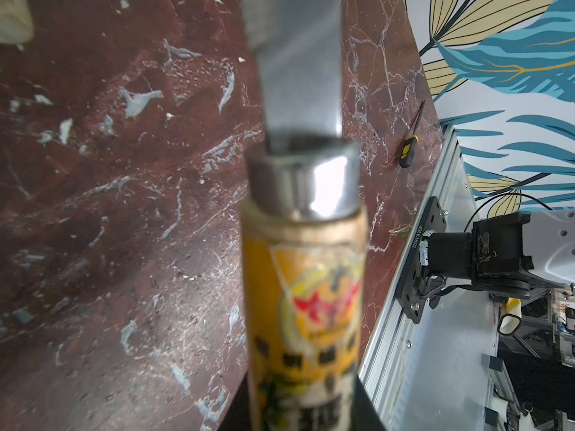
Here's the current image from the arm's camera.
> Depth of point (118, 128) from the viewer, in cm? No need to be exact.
14 cm
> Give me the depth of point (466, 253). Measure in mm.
331 mm
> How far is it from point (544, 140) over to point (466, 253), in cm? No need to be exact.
34 cm
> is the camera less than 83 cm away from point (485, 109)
yes
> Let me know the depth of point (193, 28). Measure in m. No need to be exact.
0.17 m
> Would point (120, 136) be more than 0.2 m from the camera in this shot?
no
